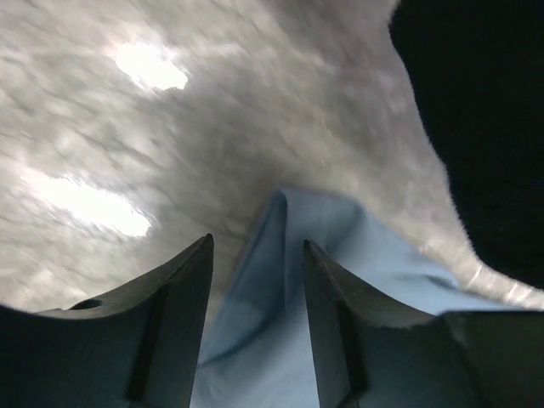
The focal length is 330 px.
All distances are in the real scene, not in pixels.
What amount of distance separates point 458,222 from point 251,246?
0.121 metres

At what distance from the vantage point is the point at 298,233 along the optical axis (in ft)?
0.565

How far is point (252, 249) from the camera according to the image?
6.68 inches

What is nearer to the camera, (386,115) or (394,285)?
(386,115)

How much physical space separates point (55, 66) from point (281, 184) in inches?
4.19

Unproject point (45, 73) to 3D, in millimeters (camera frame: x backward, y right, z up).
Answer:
(-131, -90, 53)

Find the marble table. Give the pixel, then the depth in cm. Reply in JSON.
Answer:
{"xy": [170, 127], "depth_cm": 14.6}

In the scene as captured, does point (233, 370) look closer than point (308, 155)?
No

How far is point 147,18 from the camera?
0.133 meters

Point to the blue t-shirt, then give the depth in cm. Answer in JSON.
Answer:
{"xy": [294, 280], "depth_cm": 17.8}

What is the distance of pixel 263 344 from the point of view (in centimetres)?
18.5

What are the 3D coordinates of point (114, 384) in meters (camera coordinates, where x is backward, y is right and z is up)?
(-0.063, -0.030, -0.034)

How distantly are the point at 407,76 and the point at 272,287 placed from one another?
0.126m

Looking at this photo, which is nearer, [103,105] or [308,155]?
[103,105]

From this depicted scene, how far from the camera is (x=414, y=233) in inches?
7.38

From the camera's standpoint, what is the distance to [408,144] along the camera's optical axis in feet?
0.563

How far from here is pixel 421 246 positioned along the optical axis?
0.191 metres

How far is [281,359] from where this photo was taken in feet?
0.628

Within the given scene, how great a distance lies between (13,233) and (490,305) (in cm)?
27.1
